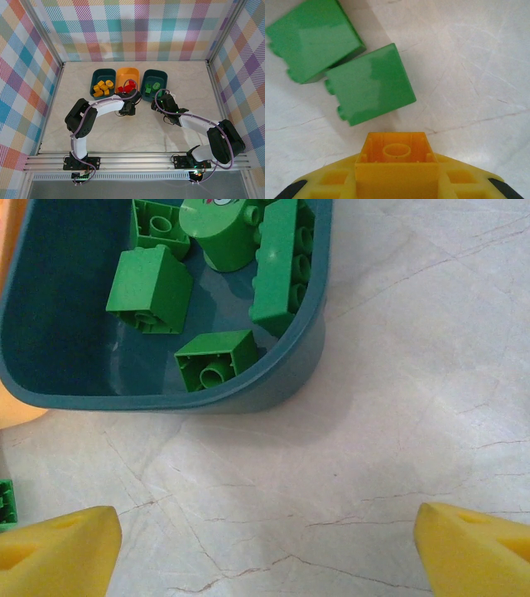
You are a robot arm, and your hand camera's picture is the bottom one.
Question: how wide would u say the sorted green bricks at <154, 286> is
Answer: 4.3 cm

